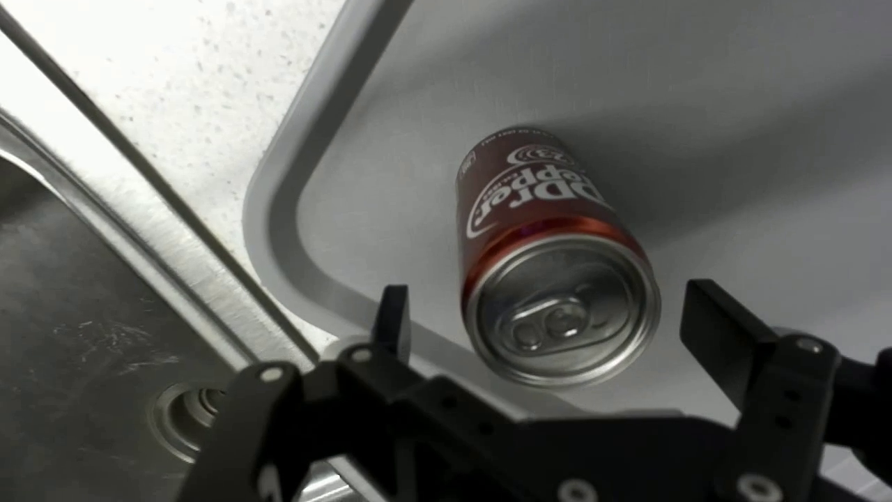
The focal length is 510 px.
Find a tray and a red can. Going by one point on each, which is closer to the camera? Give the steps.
Tray: pixel (716, 102), depth ≈ 21.9 cm
Red can: pixel (559, 284), depth ≈ 13.9 cm
Depths: 13.9 < 21.9
Answer: red can
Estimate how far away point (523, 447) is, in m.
0.078
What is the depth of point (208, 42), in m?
0.206
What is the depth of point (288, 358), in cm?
28.2
